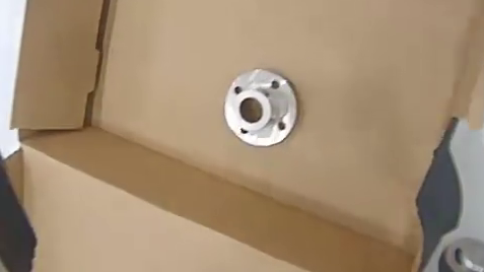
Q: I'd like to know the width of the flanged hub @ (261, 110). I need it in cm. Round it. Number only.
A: 5
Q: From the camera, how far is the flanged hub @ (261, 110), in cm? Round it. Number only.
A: 34
